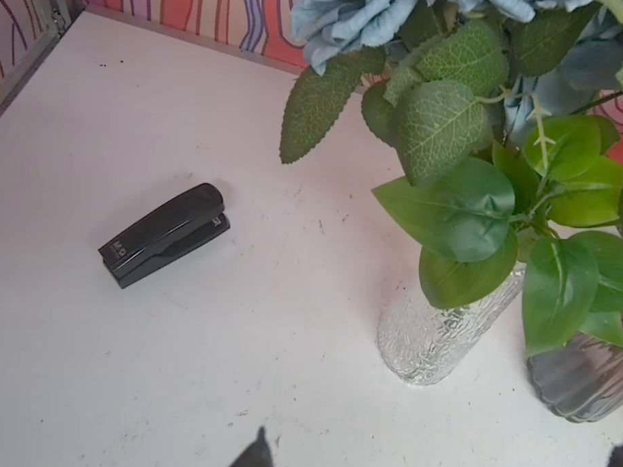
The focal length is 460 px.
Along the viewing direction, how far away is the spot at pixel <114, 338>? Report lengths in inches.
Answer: ~16.9 inches
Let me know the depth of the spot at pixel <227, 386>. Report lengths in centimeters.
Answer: ~41.7 centimeters
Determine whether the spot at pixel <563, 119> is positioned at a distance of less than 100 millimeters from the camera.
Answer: no
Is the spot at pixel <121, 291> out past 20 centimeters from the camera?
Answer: yes
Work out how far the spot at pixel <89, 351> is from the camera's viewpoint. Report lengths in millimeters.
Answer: ~424 millimeters
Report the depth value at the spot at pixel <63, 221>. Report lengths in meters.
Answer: ~0.477 meters
